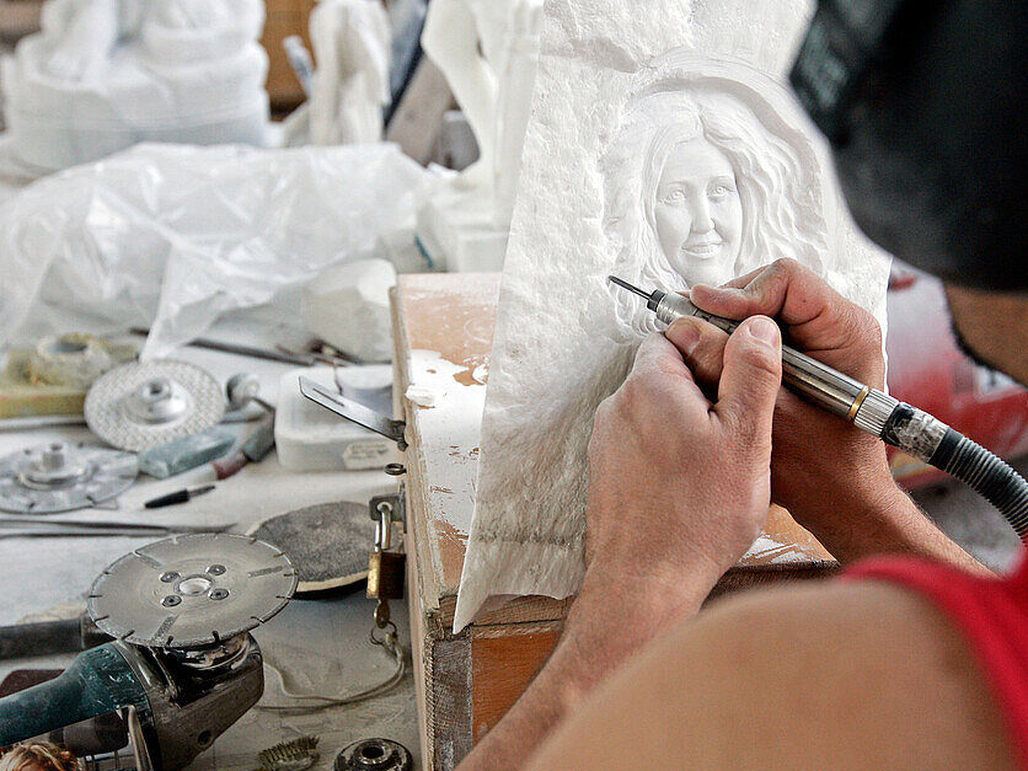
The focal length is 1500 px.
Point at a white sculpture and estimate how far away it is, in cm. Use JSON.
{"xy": [644, 217], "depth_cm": 88.3}
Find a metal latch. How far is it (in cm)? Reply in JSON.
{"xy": [386, 552], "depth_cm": 101.2}
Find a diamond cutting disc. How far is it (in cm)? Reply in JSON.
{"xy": [193, 589], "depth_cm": 92.2}
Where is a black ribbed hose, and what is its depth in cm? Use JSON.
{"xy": [992, 482], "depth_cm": 78.0}
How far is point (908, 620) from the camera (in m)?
0.490
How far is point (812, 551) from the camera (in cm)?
88.0
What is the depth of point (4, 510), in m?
1.231
